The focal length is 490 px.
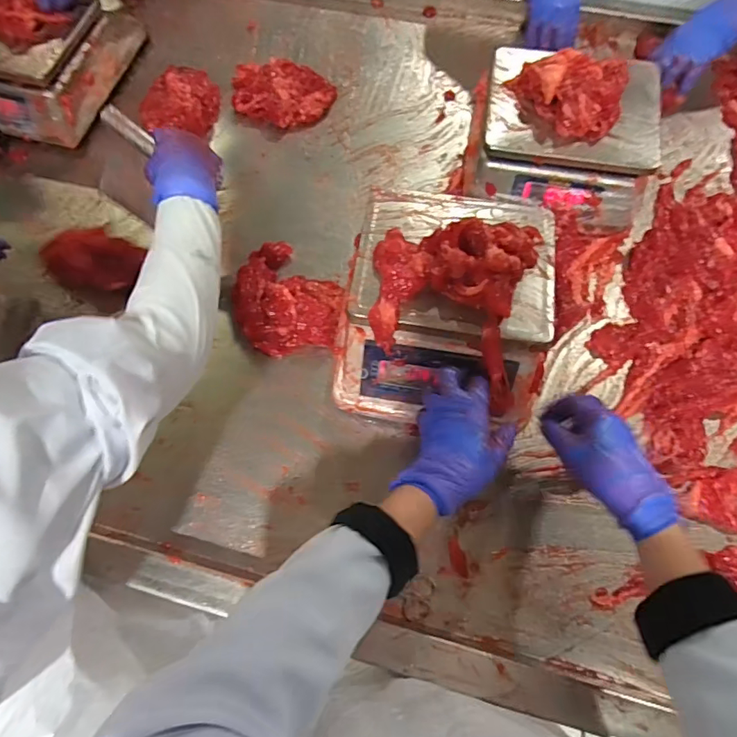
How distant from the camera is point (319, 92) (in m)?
0.793

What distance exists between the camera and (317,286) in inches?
25.92

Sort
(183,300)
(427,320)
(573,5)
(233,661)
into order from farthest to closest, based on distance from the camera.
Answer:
(573,5) → (427,320) → (183,300) → (233,661)

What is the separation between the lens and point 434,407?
49.8 centimetres

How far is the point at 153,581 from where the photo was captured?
1.666 feet

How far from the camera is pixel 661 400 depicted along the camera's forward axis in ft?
1.976

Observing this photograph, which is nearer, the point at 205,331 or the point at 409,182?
the point at 205,331

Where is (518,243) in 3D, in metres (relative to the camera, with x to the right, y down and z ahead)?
(0.145, -0.121, 0.475)

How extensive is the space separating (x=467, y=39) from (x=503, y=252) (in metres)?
0.592

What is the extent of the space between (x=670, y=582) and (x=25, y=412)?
47.6cm

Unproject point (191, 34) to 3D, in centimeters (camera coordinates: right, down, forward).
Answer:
(-31.5, -59.4, 87.6)

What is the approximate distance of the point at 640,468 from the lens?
0.426 m

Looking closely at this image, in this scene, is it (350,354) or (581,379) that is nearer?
(350,354)

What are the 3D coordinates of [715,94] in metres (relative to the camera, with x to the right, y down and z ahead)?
(0.562, -0.443, 0.797)

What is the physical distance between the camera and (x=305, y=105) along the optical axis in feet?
2.573

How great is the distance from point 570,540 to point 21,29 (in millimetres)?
1003

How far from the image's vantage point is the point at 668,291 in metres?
0.654

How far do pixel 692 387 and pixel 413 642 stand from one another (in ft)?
1.448

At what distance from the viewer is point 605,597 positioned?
527 millimetres

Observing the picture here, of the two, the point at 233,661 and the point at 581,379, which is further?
the point at 581,379

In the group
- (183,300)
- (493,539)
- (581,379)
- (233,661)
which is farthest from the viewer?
(581,379)

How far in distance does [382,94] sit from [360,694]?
2.748 feet

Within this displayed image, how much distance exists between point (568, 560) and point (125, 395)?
1.571ft
